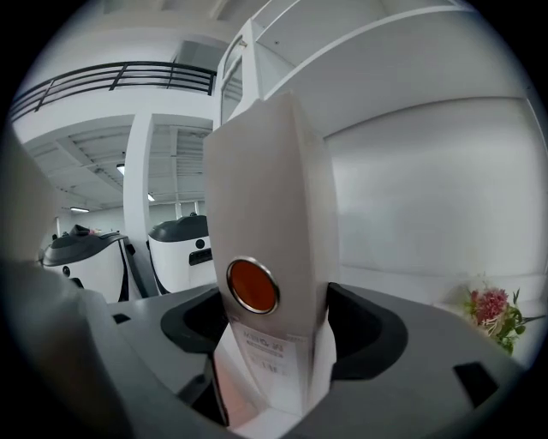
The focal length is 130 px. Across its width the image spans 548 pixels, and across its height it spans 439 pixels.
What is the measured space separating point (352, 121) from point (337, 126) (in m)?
0.04

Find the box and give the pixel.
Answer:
(266, 240)

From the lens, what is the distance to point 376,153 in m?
0.27

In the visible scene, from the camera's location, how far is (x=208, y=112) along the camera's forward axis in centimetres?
133.3

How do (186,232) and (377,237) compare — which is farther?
(186,232)

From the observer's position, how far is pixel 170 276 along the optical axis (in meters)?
0.55

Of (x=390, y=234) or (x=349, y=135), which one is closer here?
(x=390, y=234)

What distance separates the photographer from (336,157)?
0.36 metres

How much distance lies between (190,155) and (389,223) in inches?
131.62

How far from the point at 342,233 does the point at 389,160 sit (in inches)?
9.76

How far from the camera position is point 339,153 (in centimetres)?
35.1

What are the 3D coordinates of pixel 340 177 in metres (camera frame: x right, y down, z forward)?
(0.198, -0.132, 0.364)

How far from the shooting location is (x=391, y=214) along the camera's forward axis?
0.27m

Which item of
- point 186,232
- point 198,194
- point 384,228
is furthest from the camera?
point 198,194

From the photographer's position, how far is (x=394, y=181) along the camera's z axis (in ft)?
0.82

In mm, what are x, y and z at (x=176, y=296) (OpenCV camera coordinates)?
(-56, 42, 56)

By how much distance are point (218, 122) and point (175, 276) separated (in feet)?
2.51

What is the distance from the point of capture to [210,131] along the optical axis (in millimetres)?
1638
